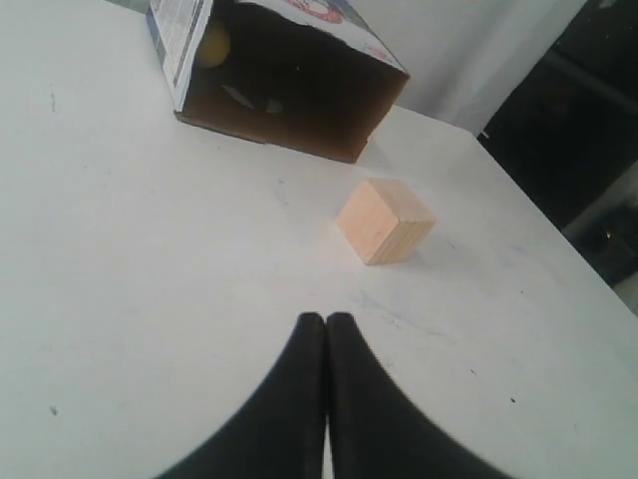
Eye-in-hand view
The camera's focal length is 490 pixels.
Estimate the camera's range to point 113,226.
around 34.4 centimeters

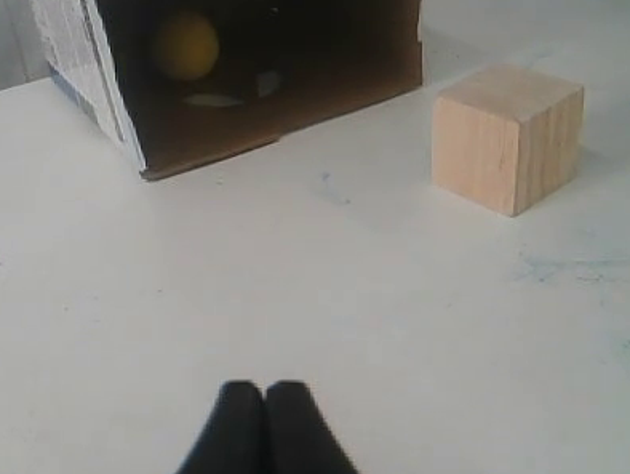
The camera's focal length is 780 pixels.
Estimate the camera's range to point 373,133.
around 56.1 centimeters

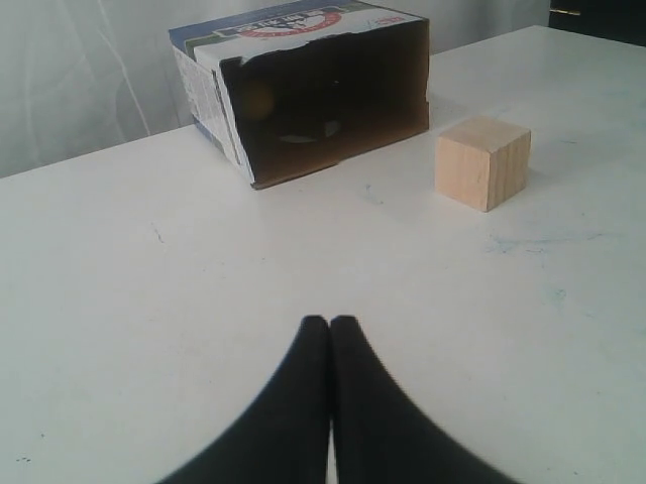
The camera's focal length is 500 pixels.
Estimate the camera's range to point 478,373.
around 30.2 centimeters

